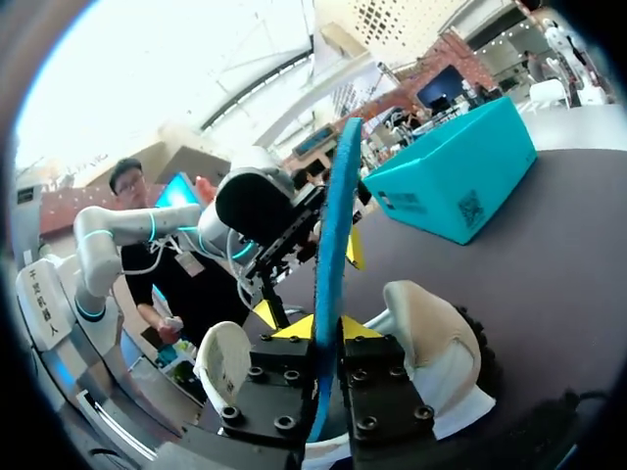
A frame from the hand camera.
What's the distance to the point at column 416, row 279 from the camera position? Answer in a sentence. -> From the lens, the point at column 416, row 279 is about 11.1 inches away.
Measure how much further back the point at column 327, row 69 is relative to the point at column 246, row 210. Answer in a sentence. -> From the camera, the point at column 327, row 69 is more distant than the point at column 246, row 210 by 198.3 inches.
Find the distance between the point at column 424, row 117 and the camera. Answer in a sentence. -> From the viewpoint of this photo, the point at column 424, row 117 is 186.3 inches away.
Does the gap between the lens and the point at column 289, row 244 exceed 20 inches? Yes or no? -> no
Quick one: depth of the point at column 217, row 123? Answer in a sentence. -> The distance from the camera to the point at column 217, row 123 is 232.0 inches.
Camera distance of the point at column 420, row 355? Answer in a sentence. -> Seen from the camera, the point at column 420, row 355 lies at a depth of 3.3 inches.
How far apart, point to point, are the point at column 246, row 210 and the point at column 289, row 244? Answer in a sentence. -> From the point at column 246, row 210 to the point at column 289, row 244 it is 2.5 inches.
